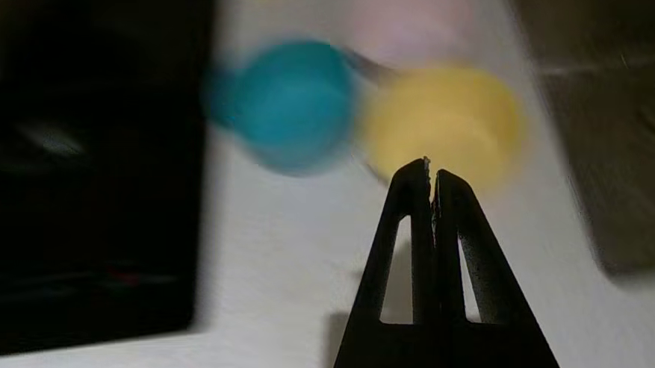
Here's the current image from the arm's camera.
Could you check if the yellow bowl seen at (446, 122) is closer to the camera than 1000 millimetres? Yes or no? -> yes
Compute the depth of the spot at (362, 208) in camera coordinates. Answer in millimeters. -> ~386 millimetres
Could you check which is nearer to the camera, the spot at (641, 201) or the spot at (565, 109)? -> the spot at (641, 201)
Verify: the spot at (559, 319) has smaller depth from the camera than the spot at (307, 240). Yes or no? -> yes
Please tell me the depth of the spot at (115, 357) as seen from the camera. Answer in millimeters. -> ~376 millimetres
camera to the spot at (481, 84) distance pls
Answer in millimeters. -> ~388 millimetres
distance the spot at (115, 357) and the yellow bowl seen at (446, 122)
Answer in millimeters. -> ~318 millimetres
